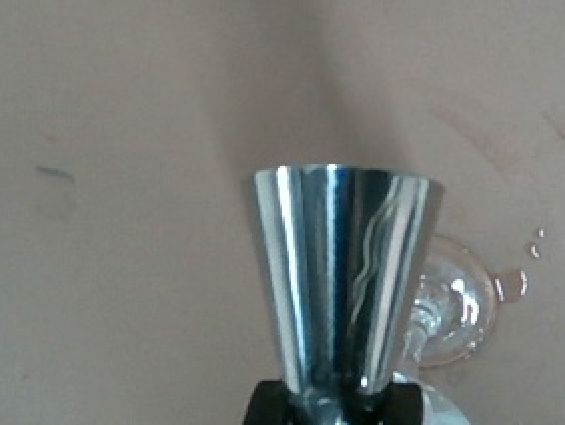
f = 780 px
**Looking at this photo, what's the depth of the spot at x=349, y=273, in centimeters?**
Close to 13.8 cm.

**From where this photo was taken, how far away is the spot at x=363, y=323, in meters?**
It's 0.139 m away.

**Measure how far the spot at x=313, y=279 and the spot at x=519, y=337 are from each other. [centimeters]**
I get 24.5 cm.

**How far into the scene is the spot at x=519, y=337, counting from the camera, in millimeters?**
Estimated at 355 mm.

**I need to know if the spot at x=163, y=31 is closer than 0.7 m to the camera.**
Yes.

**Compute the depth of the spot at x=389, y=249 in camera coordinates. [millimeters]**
About 139 mm.

